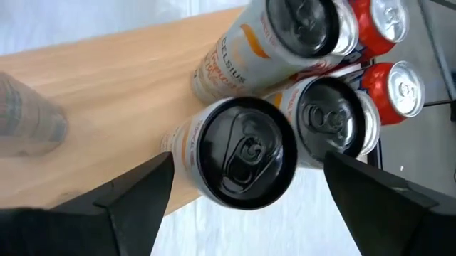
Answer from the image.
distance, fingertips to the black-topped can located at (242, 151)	0.7cm
